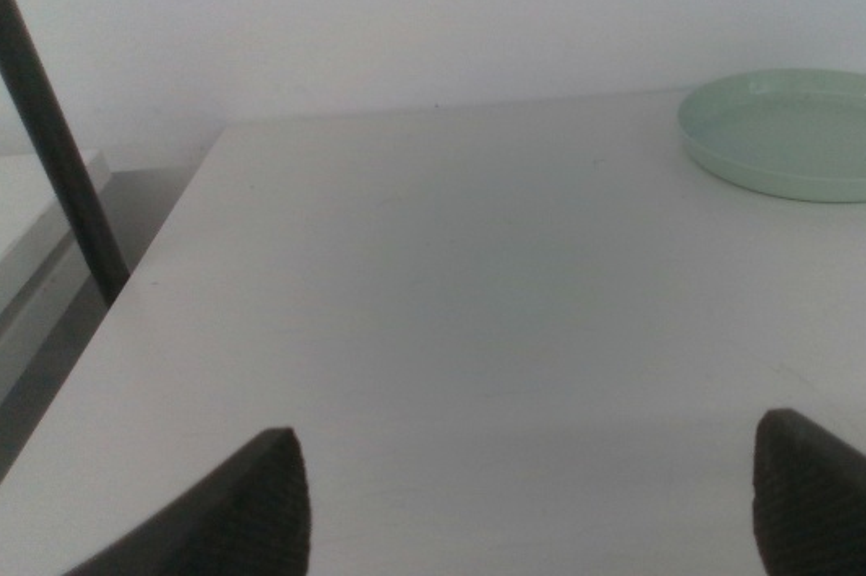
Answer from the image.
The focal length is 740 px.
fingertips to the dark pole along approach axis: 272 mm
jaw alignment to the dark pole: 231 mm to the left, 4 mm up
